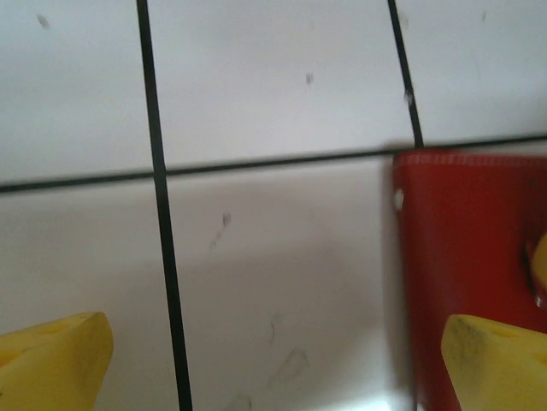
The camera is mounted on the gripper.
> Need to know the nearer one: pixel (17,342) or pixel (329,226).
Pixel (17,342)
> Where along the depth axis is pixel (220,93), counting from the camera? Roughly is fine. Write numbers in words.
Twelve centimetres
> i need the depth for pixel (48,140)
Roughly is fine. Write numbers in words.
Eleven centimetres
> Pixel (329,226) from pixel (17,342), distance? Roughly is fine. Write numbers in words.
Nine centimetres
